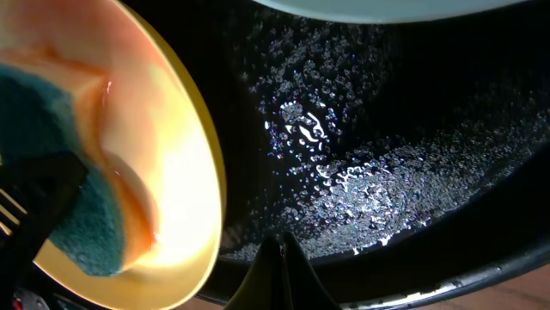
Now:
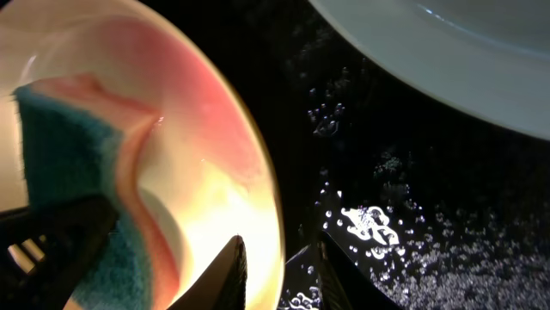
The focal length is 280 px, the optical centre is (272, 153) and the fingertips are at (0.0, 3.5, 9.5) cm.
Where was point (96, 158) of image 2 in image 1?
[53, 119]
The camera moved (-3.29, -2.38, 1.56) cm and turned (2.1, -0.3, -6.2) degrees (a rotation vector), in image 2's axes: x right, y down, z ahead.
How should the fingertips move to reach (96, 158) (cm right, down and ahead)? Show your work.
Match in image 1: (53, 119)
Lens distortion: small
Without the rotation = (53, 119) rotated by (-2.1, 0.3, 6.2) degrees = (61, 106)
Shift in y = 106 - 158 = -52 px
Pixels from centre = 106 - 153 = -47 px
Depth = (focal length * move down - pixels from centre * move ahead) / shift = (280 * (-2.38) - (-47) * 1.56) / (-52) = (-666.4 - (-73.32)) / (-52) = -593.08 / (-52) = 11.4 cm
Right of the camera = (x - centre x) * depth / focal length = (96 - 272) * 11.4 / 280 = -7.2 cm
Down from the camera = (y - centre y) * depth / focal length = (158 - 153) * 11.4 / 280 = 0.2 cm
Offset = (right, down, depth) - fingertips = (-7.2, 0.2, 11.4) - (0.0, 3.5, 9.5) = (-7.2, -3.3, 1.9) cm
Would closing now pinch that exact spot? no
